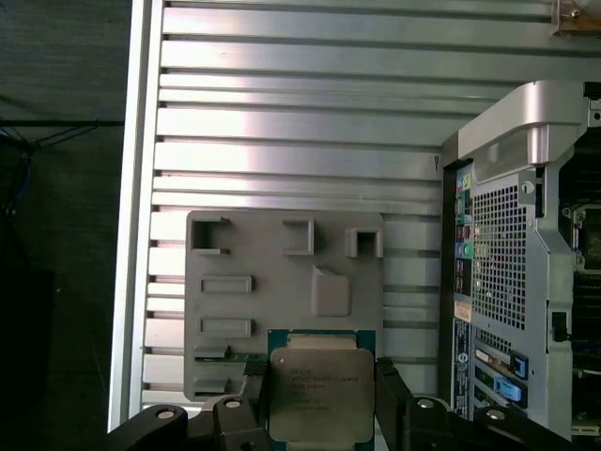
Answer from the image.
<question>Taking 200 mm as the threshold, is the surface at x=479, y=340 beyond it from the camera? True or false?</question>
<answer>True.</answer>
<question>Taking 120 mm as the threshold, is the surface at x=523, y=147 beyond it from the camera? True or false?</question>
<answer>True.</answer>
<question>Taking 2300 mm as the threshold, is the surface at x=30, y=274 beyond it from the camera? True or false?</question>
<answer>False.</answer>
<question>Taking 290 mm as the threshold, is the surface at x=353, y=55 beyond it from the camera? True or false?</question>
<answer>True.</answer>
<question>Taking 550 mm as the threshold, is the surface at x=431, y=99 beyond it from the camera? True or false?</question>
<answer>False.</answer>
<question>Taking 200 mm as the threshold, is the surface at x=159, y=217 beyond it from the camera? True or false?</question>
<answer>True.</answer>
